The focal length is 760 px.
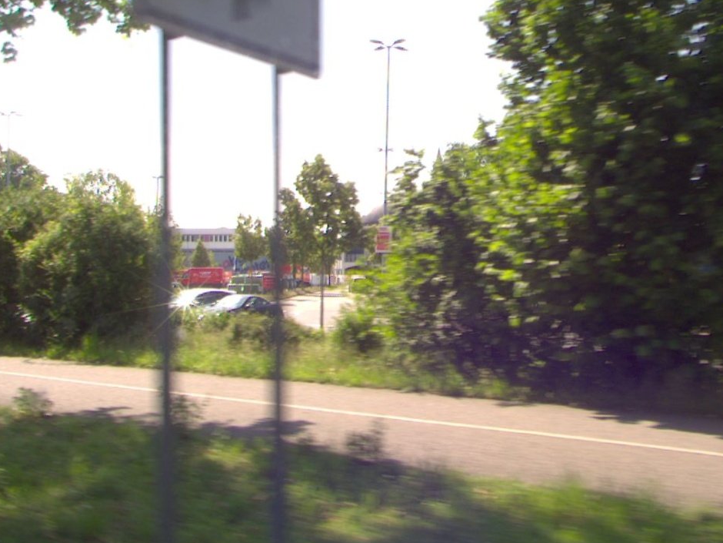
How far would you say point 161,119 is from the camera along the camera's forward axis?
9.77 ft

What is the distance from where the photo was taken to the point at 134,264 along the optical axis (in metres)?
16.9

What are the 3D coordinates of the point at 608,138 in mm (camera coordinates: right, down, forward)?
(2833, -1460, 8475)

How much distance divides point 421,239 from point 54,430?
5.38 metres

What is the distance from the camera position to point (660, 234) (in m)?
8.74

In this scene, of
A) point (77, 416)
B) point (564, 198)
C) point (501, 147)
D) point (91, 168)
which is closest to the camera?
point (77, 416)

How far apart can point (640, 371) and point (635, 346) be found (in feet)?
2.61

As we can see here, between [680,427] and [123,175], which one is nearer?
[680,427]

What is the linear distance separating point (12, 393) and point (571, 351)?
24.6 ft

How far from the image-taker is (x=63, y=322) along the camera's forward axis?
16.7m

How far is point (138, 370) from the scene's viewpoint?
1350cm

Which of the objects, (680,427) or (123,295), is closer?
(680,427)

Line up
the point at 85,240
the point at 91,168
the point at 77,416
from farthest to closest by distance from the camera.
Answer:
1. the point at 91,168
2. the point at 85,240
3. the point at 77,416

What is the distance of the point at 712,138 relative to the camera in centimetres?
833

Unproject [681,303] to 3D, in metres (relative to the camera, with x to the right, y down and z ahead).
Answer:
(3.69, 0.35, 8.46)

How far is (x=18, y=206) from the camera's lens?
64.9 ft

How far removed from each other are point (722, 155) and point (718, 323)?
1930 mm

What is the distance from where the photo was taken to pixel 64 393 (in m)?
10.5

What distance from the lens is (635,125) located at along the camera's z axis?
31.4 feet

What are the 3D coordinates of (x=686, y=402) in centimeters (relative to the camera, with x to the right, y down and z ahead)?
(386, 149, 870)

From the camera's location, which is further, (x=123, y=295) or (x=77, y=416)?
(x=123, y=295)

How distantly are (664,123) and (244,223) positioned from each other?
41.8 meters

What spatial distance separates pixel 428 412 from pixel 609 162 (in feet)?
12.1
